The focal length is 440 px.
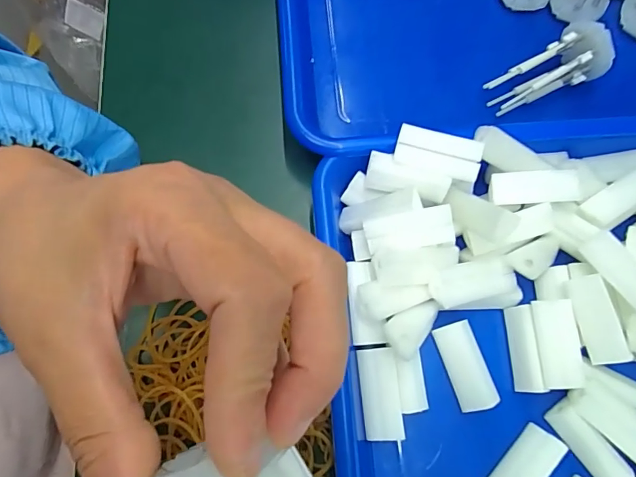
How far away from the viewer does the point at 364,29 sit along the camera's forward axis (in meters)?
0.322

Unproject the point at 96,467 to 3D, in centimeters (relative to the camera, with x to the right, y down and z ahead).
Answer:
(-5.4, 5.6, 10.6)

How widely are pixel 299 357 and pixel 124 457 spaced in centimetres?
4.9

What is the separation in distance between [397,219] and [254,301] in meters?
0.144

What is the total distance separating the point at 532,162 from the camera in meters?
0.239

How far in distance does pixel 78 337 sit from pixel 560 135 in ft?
0.875

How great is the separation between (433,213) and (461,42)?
6.63 inches

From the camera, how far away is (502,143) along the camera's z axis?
0.238 m

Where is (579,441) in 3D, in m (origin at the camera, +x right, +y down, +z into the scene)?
(0.133, 0.104, 0.222)

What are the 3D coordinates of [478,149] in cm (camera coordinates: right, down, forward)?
(8.6, -4.7, 23.2)

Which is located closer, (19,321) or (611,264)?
(19,321)

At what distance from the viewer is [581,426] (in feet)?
0.723

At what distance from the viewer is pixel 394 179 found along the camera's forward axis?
242 millimetres

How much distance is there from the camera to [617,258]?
0.234 metres

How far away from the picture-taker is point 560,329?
229 mm

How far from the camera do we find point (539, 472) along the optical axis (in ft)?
0.701

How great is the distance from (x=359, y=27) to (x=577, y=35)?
14.4 centimetres

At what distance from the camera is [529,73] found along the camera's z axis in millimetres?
283

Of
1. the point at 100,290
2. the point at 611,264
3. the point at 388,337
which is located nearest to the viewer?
the point at 100,290

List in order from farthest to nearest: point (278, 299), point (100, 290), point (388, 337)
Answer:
point (388, 337), point (100, 290), point (278, 299)

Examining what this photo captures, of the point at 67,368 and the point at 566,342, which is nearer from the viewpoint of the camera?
the point at 67,368

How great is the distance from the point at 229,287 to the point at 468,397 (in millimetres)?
183

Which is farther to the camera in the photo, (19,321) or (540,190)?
(540,190)
